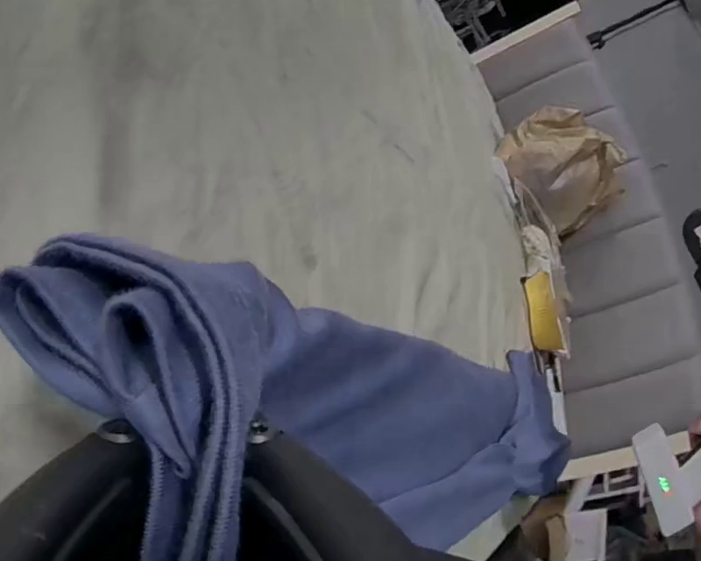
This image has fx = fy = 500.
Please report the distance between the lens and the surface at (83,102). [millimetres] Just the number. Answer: 151
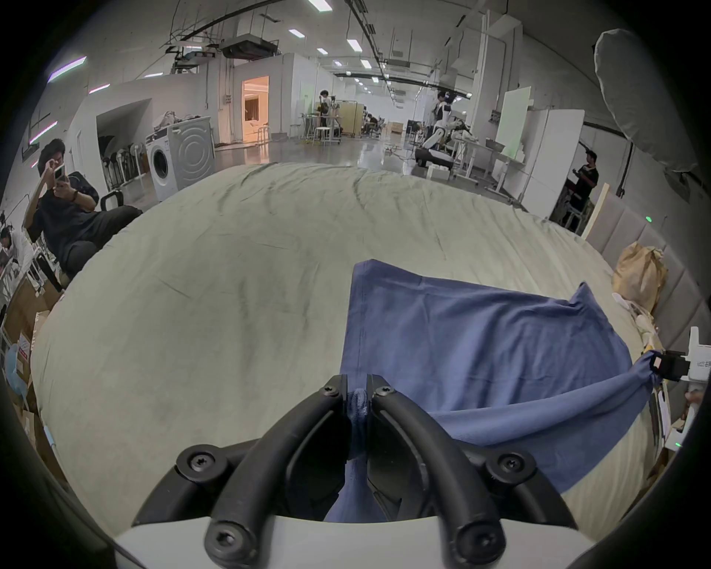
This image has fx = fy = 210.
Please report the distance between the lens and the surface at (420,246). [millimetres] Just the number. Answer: 367
